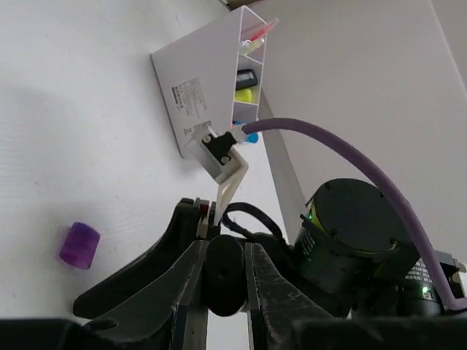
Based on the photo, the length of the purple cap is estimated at 3.5 centimetres.
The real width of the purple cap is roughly 2.4 centimetres.
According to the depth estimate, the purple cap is 30.7 centimetres from the camera.
